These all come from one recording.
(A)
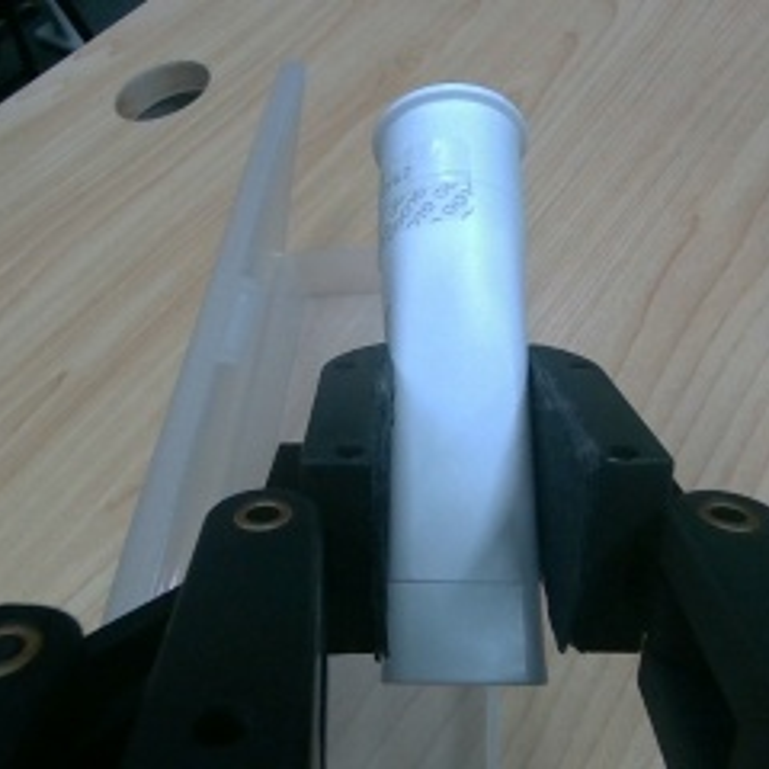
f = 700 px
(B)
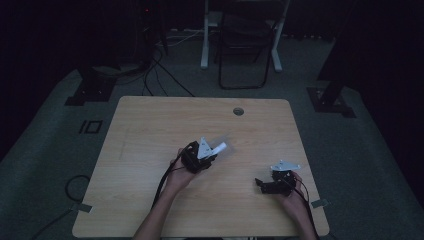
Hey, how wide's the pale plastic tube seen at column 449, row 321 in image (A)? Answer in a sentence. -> It's about 1.9 centimeters across.
